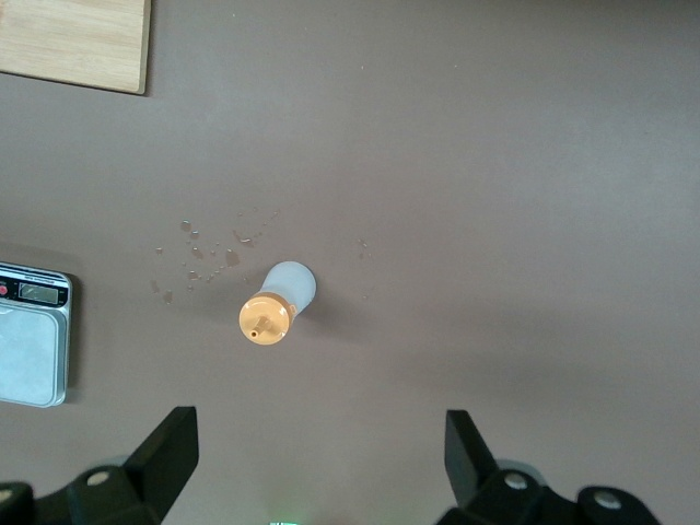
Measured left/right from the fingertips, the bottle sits 2.4 inches left.
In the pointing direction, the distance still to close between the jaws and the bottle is 13.0 inches.
